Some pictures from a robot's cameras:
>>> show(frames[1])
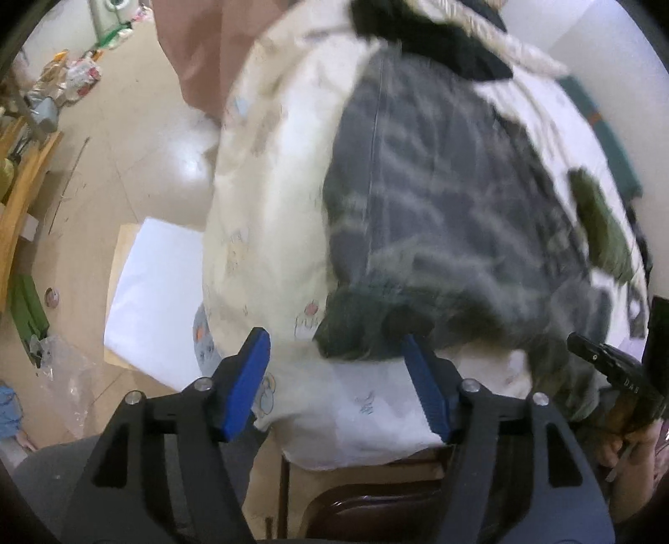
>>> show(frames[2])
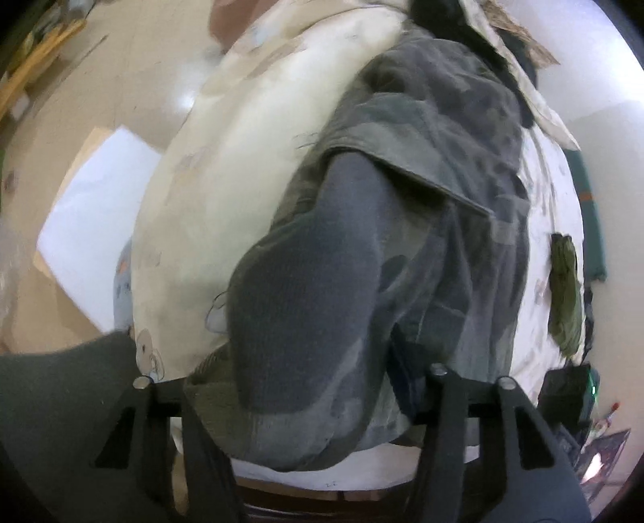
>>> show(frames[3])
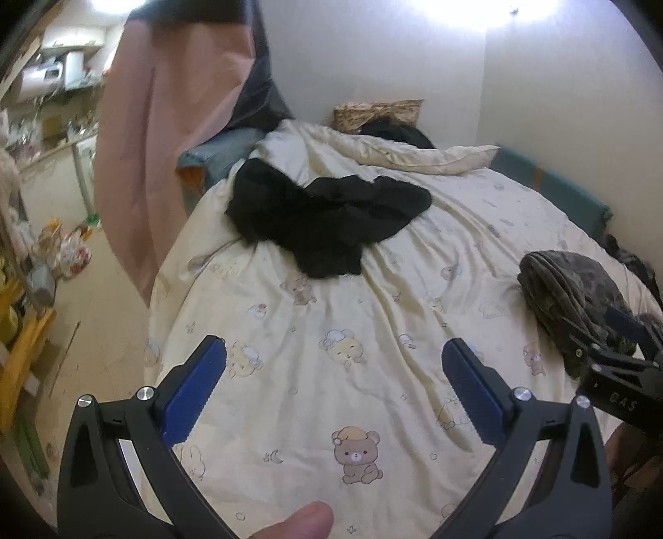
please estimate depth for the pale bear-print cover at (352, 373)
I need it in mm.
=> ~308 millimetres
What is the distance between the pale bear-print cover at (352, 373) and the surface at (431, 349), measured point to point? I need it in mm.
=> ~127 millimetres
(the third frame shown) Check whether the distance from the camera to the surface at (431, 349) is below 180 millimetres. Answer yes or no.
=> no
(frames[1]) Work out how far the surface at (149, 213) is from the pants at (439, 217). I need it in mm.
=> ~816 millimetres
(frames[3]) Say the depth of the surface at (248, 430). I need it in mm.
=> ~226 millimetres
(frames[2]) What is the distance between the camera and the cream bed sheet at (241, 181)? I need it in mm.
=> ~131 millimetres
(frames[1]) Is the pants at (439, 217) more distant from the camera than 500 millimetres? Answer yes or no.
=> no
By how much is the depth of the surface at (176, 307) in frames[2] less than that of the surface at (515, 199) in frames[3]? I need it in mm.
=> 751 millimetres
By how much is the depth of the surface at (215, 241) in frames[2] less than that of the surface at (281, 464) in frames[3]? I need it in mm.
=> 81 millimetres
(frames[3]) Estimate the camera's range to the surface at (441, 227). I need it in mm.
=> ~620 millimetres
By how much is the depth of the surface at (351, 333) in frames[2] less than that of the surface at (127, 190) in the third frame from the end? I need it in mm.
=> 566 millimetres
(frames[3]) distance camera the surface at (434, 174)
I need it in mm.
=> ~1067 millimetres
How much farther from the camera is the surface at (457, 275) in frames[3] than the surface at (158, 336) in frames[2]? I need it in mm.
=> 357 millimetres
